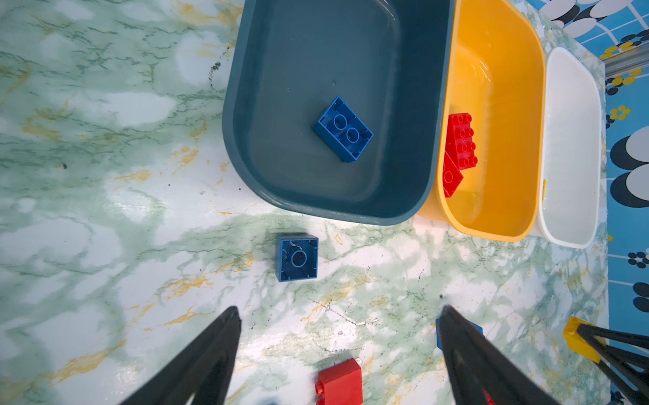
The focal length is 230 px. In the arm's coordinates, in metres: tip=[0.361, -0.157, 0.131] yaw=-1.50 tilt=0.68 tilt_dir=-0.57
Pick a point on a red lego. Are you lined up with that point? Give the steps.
Red lego: pixel (339, 385)
Spot straight below the gripper: (281, 264)
Offset right in the picture ≈ 0.054 m
Offset up in the picture ≈ -0.109 m
Picture right, in the arm's axes = (cos(yaw), sin(yaw)) = (cos(-1.50), sin(-1.50)) = (0.071, -0.997)
Picture up, in the arm's axes = (-sin(yaw), cos(yaw)) = (0.997, 0.071)
Move = offset right * picture right + offset up * picture up = 0.054 * (0.071, -0.997) + (-0.109) * (0.997, 0.071) = (-0.105, -0.062) m
New position = tip + move = (0.361, -0.157) + (-0.105, -0.062) = (0.256, -0.219) m
Length of the move = sqrt((-0.105)^2 + (-0.062)^2) = 0.122 m
Lined up (within 0.02 m)? 0.122 >= 0.02, so no
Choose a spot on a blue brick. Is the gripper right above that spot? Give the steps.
Blue brick: pixel (339, 127)
Spot straight below the gripper: (281, 264)
Offset right in the picture ≈ 0.051 m
Offset up in the picture ≈ 0.112 m
Picture right, in the arm's axes = (cos(yaw), sin(yaw)) = (cos(-1.50), sin(-1.50)) = (0.071, -0.997)
Picture up, in the arm's axes = (-sin(yaw), cos(yaw)) = (0.997, 0.071)
Move = offset right * picture right + offset up * picture up = 0.051 * (0.071, -0.997) + 0.112 * (0.997, 0.071) = (0.115, -0.043) m
New position = tip + move = (0.361, -0.157) + (0.115, -0.043) = (0.476, -0.200) m
Length of the move = sqrt(0.115^2 + (-0.043)^2) = 0.123 m
Lined up (within 0.02 m)? 0.123 >= 0.02, so no
